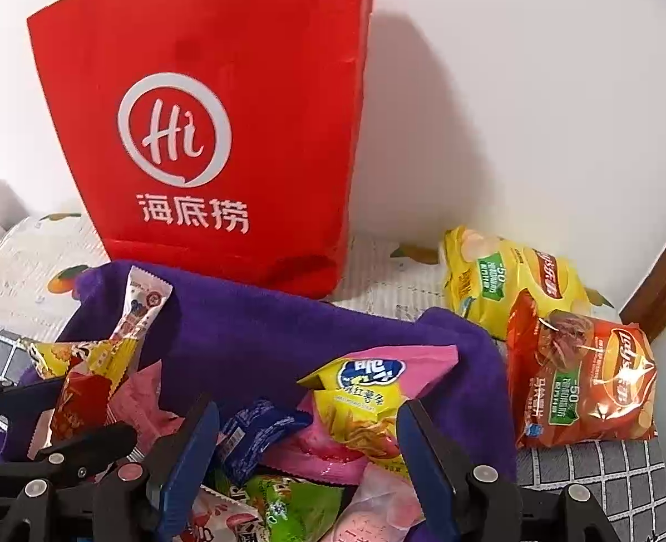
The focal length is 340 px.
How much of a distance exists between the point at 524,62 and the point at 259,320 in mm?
326

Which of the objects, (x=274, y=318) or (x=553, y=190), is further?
(x=553, y=190)

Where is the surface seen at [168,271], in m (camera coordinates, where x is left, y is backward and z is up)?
(0.136, -0.262, 0.002)

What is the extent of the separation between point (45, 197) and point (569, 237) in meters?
0.712

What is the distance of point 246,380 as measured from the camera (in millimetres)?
232

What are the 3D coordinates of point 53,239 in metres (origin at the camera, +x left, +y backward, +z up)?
(0.365, -0.340, 0.057)

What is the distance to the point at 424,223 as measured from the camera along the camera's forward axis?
1.197 feet

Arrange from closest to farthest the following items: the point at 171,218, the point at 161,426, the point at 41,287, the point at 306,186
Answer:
1. the point at 161,426
2. the point at 306,186
3. the point at 171,218
4. the point at 41,287

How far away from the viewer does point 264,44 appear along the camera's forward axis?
0.488ft

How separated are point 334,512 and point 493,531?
0.137 meters

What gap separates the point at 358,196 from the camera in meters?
0.353

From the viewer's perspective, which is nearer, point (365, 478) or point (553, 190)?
point (365, 478)

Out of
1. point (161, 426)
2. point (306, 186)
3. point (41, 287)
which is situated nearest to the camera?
point (161, 426)

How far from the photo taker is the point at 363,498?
0.171 m

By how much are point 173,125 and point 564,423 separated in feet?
1.118

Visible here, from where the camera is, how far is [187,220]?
24.2cm

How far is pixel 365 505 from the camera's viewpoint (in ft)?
0.546

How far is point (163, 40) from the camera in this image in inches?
5.64

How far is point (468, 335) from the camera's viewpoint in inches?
9.33

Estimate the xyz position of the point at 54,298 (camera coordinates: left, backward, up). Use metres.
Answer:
(0.293, -0.274, -0.018)

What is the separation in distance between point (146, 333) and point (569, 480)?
0.358 m

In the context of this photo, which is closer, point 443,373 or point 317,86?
point 317,86

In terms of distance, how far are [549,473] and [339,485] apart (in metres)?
0.168
